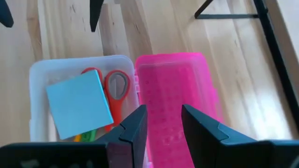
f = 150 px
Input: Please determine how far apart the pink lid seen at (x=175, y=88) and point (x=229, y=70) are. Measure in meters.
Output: It's about 0.150 meters.
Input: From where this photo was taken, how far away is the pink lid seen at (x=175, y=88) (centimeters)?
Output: Its depth is about 28.1 centimeters.
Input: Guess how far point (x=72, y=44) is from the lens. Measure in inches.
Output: 9.8 inches from the camera.
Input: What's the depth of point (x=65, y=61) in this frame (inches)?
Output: The depth is 8.3 inches.
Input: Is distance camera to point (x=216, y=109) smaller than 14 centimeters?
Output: No
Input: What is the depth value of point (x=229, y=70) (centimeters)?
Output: Maybe 34.0 centimeters.
